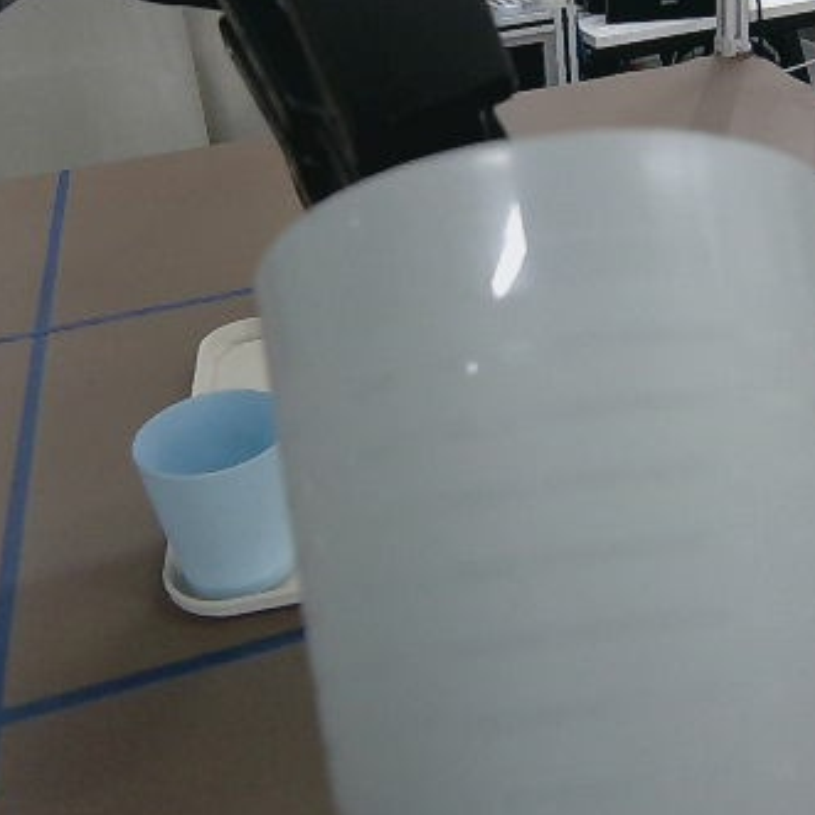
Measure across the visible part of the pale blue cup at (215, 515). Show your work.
True size ≈ 10.0 cm
Endpoints: (199, 396), (226, 596)
Size in the image = sqrt((226 - 199)^2 + (596 - 396)^2) = 202 px
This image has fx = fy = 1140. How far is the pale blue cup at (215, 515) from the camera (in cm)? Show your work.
Depth = focal length * true size / size in the image = 1140 * 10.0 / 202 = 56.4 cm
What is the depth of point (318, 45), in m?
0.202
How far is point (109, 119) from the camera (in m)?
1.738
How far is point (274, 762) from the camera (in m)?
0.477
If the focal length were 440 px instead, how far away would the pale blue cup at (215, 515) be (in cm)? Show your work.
Depth = focal length * true size / size in the image = 440 * 10.0 / 202 = 21.8 cm
